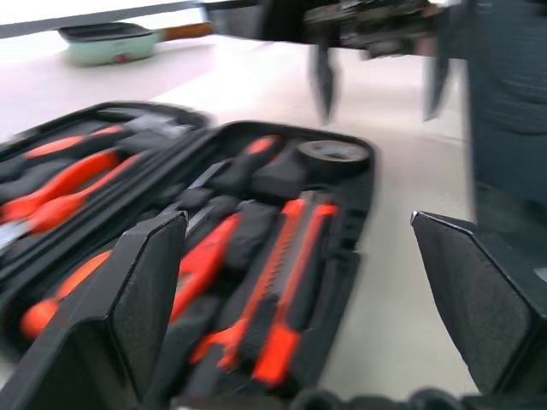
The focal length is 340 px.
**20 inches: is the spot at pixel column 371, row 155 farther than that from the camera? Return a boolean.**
False

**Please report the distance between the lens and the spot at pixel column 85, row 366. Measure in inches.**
Around 2.2 inches.

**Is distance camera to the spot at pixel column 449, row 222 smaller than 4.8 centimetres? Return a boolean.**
False

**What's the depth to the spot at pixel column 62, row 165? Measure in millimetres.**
Approximately 245 millimetres.

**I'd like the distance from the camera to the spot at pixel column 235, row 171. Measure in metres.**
I'd estimate 0.239 metres.

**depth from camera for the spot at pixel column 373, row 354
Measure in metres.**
Looks like 0.156 metres.

